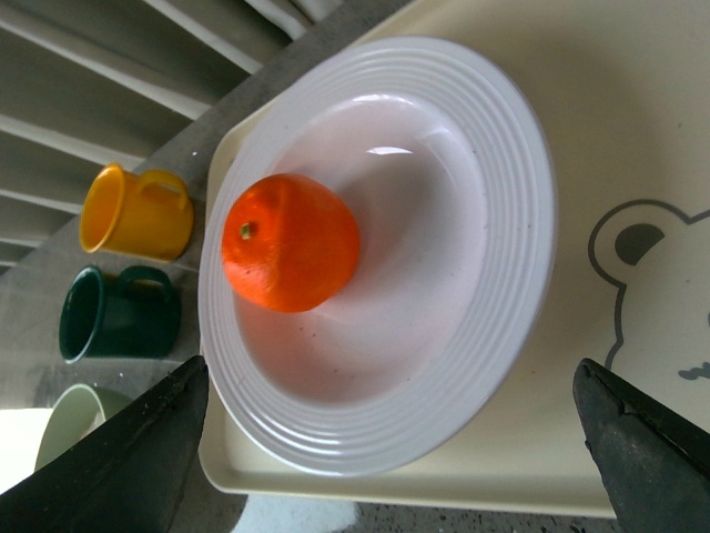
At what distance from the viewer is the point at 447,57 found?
20.1 centimetres

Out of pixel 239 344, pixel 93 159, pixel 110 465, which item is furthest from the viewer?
pixel 93 159

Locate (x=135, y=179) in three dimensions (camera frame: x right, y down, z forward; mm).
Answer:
(-177, -75, 356)

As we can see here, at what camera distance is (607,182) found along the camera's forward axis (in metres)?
0.179

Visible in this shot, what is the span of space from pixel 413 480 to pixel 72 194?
1.865ft

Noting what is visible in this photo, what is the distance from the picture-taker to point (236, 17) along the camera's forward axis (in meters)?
0.338

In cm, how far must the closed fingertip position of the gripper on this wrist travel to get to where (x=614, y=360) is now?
11.0

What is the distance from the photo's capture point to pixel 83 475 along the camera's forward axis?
0.208 feet

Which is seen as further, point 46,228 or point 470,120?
point 46,228

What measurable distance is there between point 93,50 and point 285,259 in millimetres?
275

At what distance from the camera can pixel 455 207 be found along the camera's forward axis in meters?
0.217

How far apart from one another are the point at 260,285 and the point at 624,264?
0.520 ft

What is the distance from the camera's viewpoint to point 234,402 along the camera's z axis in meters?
0.244

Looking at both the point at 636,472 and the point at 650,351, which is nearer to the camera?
the point at 636,472

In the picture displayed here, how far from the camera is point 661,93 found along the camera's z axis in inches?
6.81

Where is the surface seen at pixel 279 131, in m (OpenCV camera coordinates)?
(-0.049, -0.090, 0.284)

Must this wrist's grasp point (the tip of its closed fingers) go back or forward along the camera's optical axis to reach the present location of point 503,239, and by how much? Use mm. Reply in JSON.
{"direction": "forward", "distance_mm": 75}

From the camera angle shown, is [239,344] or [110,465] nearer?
[110,465]

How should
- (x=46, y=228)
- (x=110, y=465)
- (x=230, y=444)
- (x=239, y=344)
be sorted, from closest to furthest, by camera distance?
(x=110, y=465)
(x=239, y=344)
(x=230, y=444)
(x=46, y=228)

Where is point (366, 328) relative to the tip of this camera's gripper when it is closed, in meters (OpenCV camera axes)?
(-0.001, 0.008, 0.141)

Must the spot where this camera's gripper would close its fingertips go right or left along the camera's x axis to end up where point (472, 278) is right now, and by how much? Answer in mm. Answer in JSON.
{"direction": "right", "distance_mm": 42}

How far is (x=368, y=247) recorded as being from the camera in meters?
0.249

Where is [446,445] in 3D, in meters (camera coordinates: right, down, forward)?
(0.041, 0.079, 0.199)

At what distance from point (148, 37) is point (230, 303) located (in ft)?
0.839

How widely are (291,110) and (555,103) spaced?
0.155m

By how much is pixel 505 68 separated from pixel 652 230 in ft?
0.357

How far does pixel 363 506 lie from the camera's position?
22.3 cm
